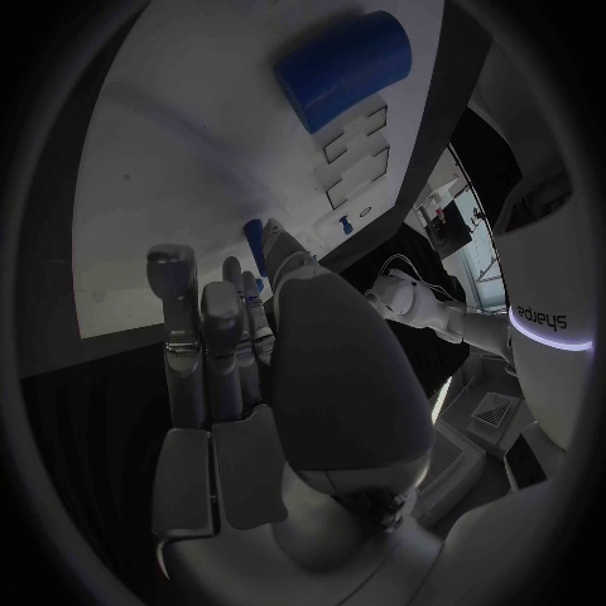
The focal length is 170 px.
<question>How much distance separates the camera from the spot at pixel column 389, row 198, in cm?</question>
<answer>Estimated at 25.7 cm.</answer>
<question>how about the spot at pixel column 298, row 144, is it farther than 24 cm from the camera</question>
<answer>No</answer>
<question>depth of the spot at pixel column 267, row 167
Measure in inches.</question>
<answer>It's about 4.0 in away.</answer>
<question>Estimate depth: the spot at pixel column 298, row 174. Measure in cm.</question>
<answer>Somewhere near 12.3 cm.</answer>
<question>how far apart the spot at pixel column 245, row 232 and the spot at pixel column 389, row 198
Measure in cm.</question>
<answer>26.2 cm or so.</answer>
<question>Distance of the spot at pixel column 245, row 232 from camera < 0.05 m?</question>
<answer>No</answer>
